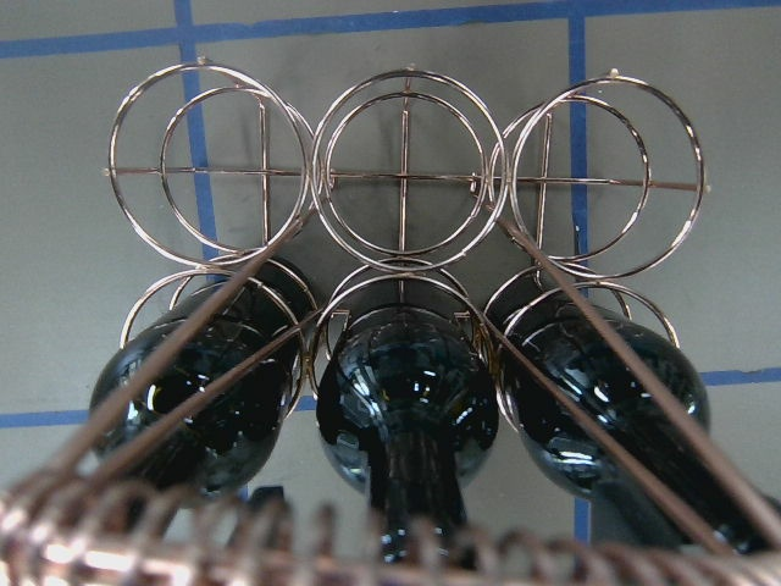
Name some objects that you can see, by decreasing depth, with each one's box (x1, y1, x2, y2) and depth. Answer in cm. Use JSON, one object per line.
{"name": "dark glass bottle", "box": [502, 295, 763, 552], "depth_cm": 23.8}
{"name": "dark glass bottle", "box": [317, 304, 498, 562], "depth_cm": 19.3}
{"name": "dark glass bottle", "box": [90, 264, 309, 497], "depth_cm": 19.1}

